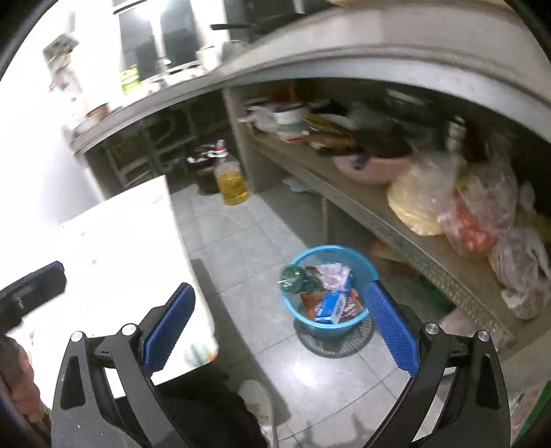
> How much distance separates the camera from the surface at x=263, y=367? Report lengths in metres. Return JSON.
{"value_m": 0.549}
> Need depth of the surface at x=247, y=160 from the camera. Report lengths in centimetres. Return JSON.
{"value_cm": 109.9}
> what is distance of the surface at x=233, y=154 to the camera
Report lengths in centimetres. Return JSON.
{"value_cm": 114.2}
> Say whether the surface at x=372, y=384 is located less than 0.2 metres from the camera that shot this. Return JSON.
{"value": false}
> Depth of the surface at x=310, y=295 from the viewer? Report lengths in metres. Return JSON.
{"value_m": 0.503}
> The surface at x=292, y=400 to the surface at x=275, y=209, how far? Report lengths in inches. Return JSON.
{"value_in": 34.0}
